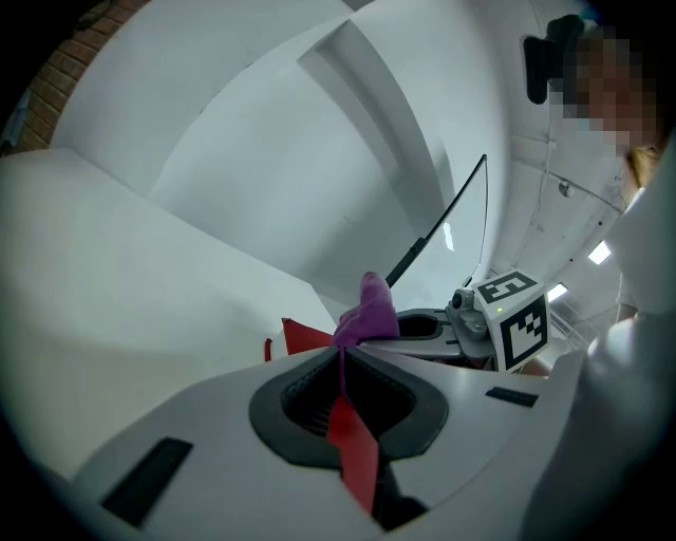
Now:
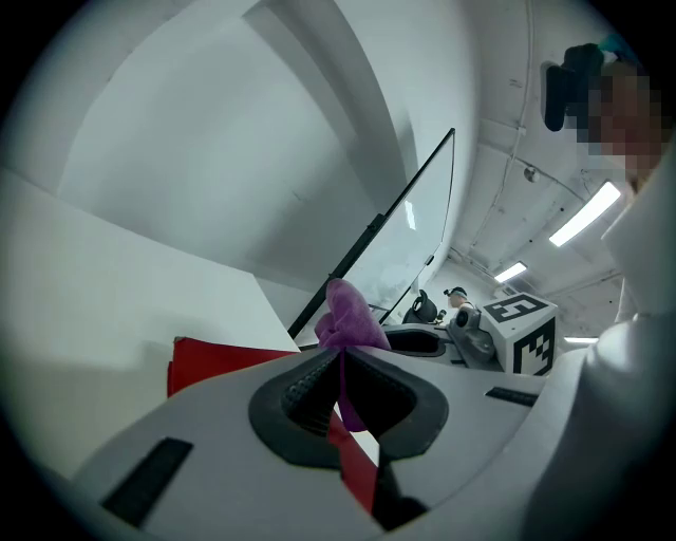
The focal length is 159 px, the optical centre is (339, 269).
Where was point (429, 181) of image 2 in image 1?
[465, 204]
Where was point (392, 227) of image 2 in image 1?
[432, 249]
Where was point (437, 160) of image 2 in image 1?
[472, 184]
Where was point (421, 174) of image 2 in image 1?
[459, 200]
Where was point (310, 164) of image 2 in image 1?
[359, 193]
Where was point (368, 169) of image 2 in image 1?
[408, 195]
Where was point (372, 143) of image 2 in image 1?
[412, 172]
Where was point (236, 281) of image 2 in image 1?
[300, 288]
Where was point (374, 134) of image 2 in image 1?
[413, 164]
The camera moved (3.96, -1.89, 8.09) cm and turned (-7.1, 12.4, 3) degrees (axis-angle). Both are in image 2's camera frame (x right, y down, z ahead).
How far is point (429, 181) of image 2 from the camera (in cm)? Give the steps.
In image 1: (465, 204)
Lens distortion: too large to triangulate
Depth by eye ≈ 56.2 cm
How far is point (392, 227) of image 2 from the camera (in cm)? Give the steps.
In image 1: (432, 249)
Lens distortion: too large to triangulate
Depth by eye ≈ 56.4 cm
